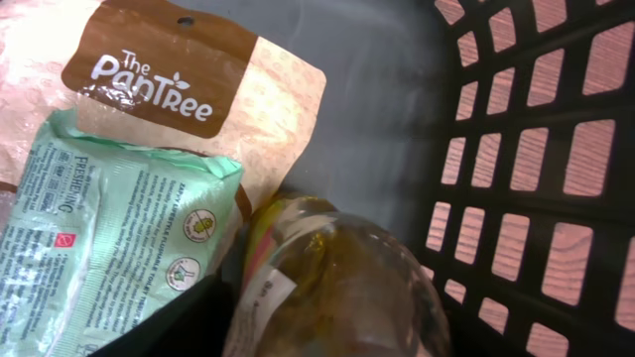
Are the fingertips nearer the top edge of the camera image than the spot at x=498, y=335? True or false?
true

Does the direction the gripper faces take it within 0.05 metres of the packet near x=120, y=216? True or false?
false

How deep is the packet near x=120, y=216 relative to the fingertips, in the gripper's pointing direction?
0.026 metres

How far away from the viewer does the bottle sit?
0.071 metres

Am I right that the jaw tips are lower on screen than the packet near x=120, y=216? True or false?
true

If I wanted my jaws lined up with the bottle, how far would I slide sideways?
right by 0.006 metres

